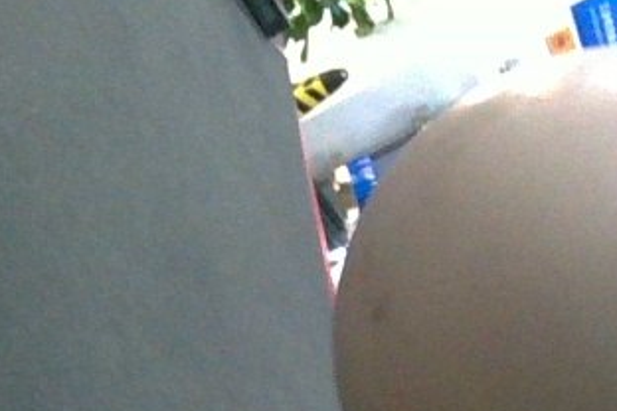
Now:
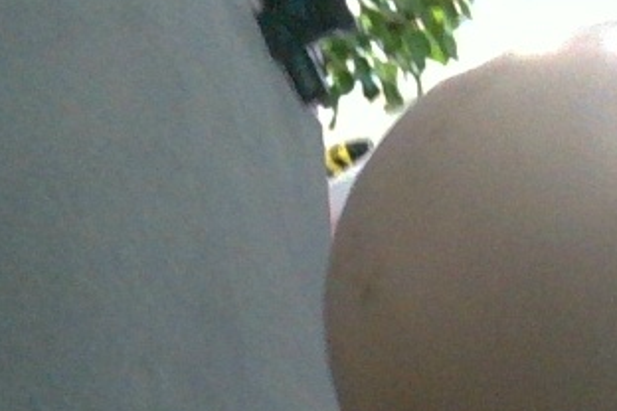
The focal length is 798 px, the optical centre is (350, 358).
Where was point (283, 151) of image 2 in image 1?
[245, 87]
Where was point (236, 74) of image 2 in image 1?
[186, 11]
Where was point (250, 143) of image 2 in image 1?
[207, 83]
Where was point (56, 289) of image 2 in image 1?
[6, 256]
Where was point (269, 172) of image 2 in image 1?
[232, 112]
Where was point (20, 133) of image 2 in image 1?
out of view
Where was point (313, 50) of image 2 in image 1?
out of view
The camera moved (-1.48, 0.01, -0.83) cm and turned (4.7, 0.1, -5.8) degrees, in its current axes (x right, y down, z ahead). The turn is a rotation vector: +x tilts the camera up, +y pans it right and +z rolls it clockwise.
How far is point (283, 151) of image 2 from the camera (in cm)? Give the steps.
Match in image 1: (245, 87)
Lens distortion: small
With the camera's turn undone = (245, 87) rotated by (-4.7, -0.1, 5.8) degrees = (270, 149)
Parallax in x = 270 - 283 = -13 px
Pixels from centre = 270 - 350 = -80 px
Depth = (focal length * move right - pixels from centre * move ahead) / parallax = (798 * (-1.48) - (-80) * (-0.83)) / (-13) = (-1181.04 - 66.4) / (-13) = -1247.44 / (-13) = 96.0 cm
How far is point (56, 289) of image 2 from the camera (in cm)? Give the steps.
Match in image 1: (6, 256)
Lens distortion: small
With the camera's turn undone = (6, 256) rotated by (-4.7, -0.1, 5.8) degrees = (16, 288)
Parallax in x = 16 - 56 = -40 px
Pixels from centre = 16 - 350 = -334 px
Depth = (focal length * move right - pixels from centre * move ahead) / parallax = (798 * (-1.48) - (-334) * (-0.83)) / (-40) = (-1181.04 - 277.22) / (-40) = -1458.26 / (-40) = 36.5 cm
